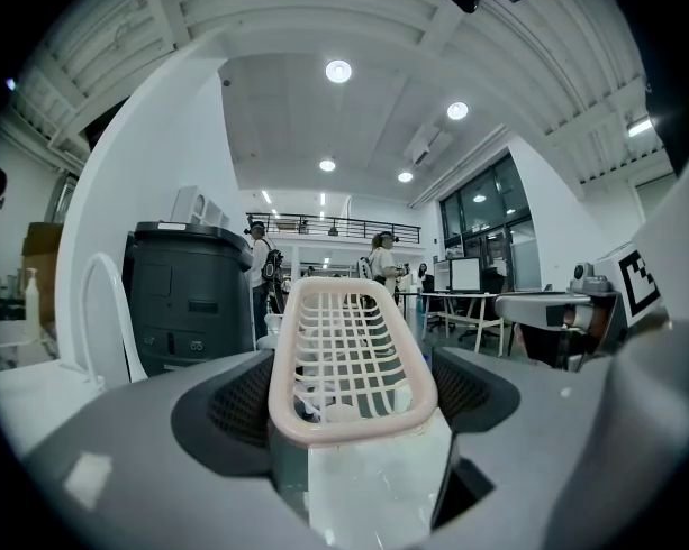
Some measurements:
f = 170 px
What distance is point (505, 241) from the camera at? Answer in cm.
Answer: 333.0
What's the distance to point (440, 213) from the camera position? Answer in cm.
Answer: 579.4
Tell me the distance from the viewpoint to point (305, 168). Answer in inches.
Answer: 211.5
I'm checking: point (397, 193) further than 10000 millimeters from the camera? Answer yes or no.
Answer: No.
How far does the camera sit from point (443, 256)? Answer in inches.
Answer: 224.6
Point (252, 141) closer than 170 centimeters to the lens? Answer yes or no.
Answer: No.
